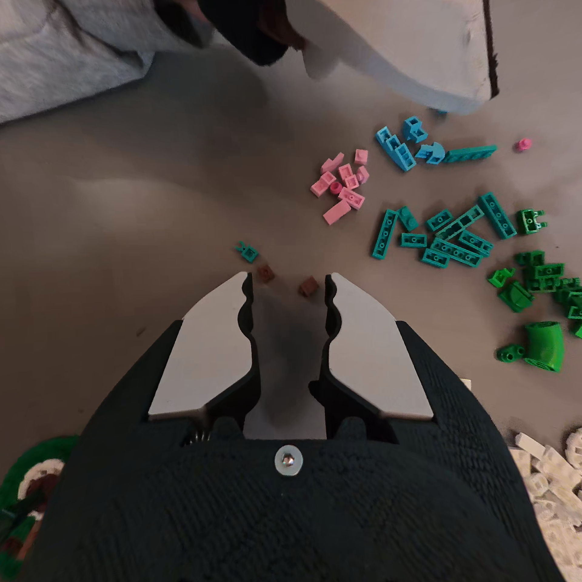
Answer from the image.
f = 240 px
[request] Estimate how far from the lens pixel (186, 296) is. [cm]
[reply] 15.5
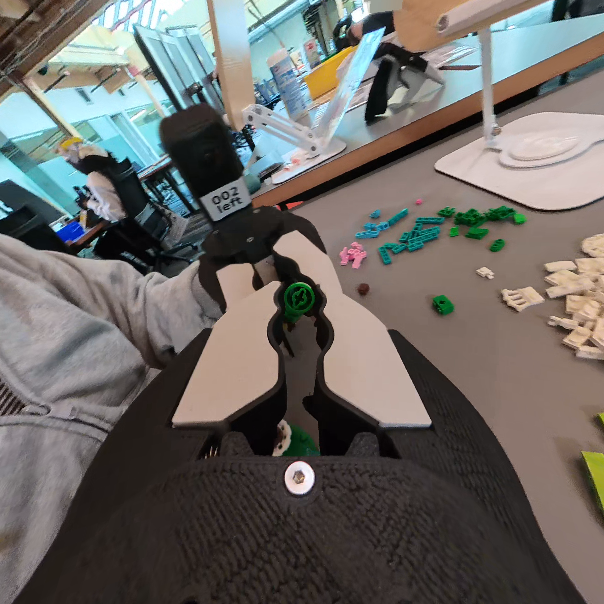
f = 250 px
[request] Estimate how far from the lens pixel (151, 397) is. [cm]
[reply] 7.0
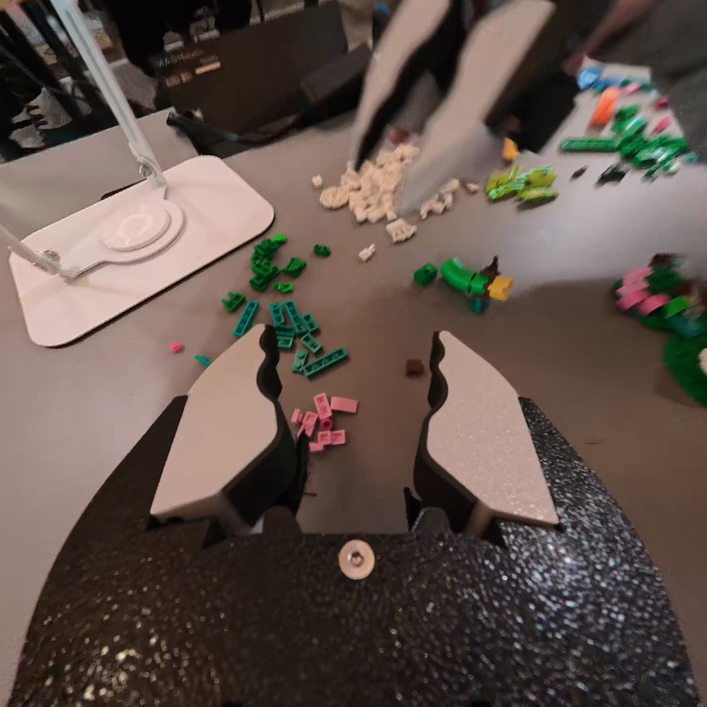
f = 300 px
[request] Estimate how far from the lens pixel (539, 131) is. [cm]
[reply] 14.7
